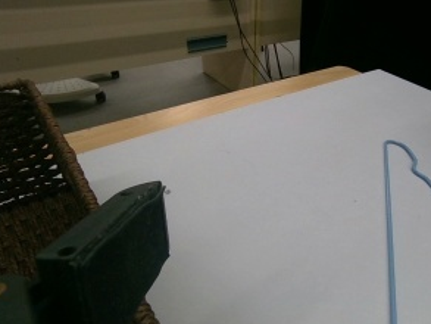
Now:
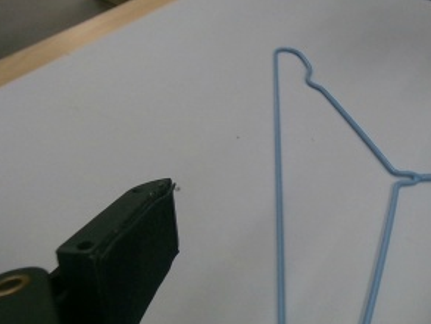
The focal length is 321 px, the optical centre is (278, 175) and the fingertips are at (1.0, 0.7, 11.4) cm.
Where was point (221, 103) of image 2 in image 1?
[340, 173]
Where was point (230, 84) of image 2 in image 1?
[347, 160]
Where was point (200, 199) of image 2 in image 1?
[323, 242]
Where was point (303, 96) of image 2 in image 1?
[410, 181]
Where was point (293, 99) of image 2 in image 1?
[401, 182]
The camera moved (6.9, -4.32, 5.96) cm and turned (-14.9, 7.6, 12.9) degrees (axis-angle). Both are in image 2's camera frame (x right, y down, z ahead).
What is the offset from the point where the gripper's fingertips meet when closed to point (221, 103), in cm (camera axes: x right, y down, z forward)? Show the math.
In image 1: (340, 173)
Lens distortion: small
With the camera's turn undone = (340, 173) rotated by (14.9, -7.6, -12.9) degrees = (287, 79)
Disparity in x = 287 - 221 = 66 px
Pixels from centre = 287 - 278 = 9 px
Depth = (focal length * move right - pixels from centre * move ahead) / disparity = (321 * 6.9 - 9 * 5.96) / 66 = (2214.9 - 53.64) / 66 = 2161.26 / 66 = 32.7 cm
Right of the camera = (x - centre x) * depth / focal length = (221 - 278) * 32.7 / 321 = -5.8 cm
Down from the camera = (y - centre y) * depth / focal length = (103 - 175) * 32.7 / 321 = -7.3 cm
From the fingertips = (right, down, depth) - fingertips = (-5.8, -7.3, 32.7) - (1.0, 0.7, 11.4) = (-6.8, -8.0, 21.3) cm
Between the fingers? no
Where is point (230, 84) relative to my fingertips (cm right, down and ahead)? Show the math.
In image 1: (347, 160)
Lens distortion: small
With the camera's turn undone = (347, 160) rotated by (14.9, -7.6, -12.9) degrees = (291, 64)
Disparity in x = 291 - 230 = 61 px
Pixels from centre = 291 - 278 = 13 px
Depth = (focal length * move right - pixels from centre * move ahead) / disparity = (321 * 6.9 - 13 * 5.96) / 61 = (2214.9 - 77.48) / 61 = 2137.42 / 61 = 35.0 cm
Right of the camera = (x - centre x) * depth / focal length = (230 - 278) * 35.0 / 321 = -5.2 cm
Down from the camera = (y - centre y) * depth / focal length = (84 - 175) * 35.0 / 321 = -9.9 cm
From the fingertips = (right, down, depth) - fingertips = (-5.2, -9.9, 35.0) - (1.0, 0.7, 11.4) = (-6.2, -10.6, 23.6) cm
Between the fingers? no
